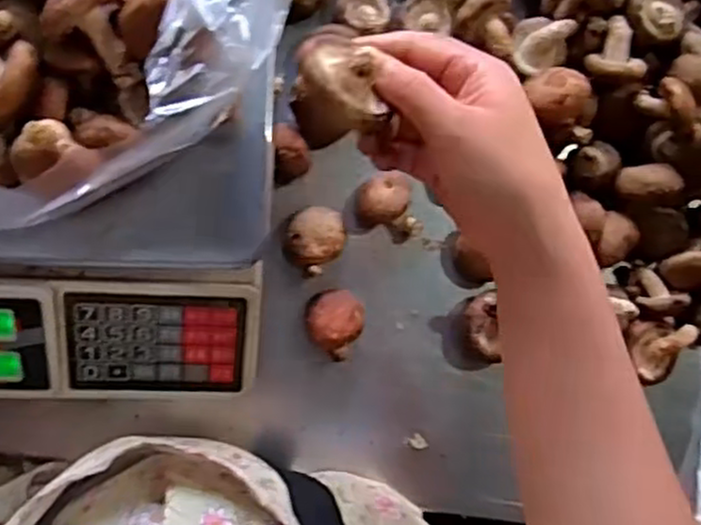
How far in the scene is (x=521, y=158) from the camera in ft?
1.13

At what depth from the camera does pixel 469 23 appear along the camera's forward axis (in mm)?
555

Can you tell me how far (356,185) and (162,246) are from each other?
0.17 m

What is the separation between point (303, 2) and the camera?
55.6cm

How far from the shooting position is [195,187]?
46.8 centimetres

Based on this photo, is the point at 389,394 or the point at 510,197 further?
the point at 389,394

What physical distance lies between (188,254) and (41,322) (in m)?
0.10

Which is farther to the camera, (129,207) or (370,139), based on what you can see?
(129,207)

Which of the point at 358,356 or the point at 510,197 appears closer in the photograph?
the point at 510,197

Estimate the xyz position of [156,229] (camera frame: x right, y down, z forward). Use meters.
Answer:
(-0.122, -0.021, 0.467)

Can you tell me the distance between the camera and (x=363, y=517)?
44.6 centimetres

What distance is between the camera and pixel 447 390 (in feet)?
1.87

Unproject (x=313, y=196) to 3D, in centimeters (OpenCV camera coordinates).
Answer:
(-2.9, -5.1, 57.5)

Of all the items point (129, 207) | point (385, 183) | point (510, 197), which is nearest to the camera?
point (510, 197)

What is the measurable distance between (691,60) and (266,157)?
338 mm

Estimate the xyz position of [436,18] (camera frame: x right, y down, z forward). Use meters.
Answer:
(0.065, -0.184, 0.568)

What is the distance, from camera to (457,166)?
348 millimetres

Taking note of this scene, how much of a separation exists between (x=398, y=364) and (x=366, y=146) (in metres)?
0.25

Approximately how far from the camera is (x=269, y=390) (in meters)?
0.56

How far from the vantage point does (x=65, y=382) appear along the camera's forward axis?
0.49 metres

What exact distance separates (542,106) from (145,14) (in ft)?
0.95

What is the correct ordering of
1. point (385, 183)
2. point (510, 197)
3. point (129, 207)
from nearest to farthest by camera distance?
point (510, 197) < point (129, 207) < point (385, 183)

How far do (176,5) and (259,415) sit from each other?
30.2 centimetres
